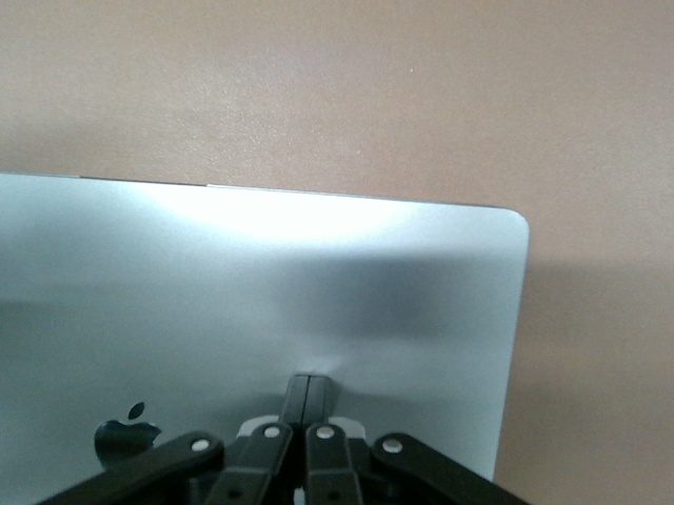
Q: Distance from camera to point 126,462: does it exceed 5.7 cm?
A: Yep
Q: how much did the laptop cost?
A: the photo can't tell us what it cost.
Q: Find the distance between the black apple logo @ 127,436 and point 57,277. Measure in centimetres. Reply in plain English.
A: Roughly 7.6 cm in a straight line.
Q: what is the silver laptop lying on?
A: it's lying on a plain tan surface.
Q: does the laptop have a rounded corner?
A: yes, it does
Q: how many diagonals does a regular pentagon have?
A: a pentagon has five diagonals.
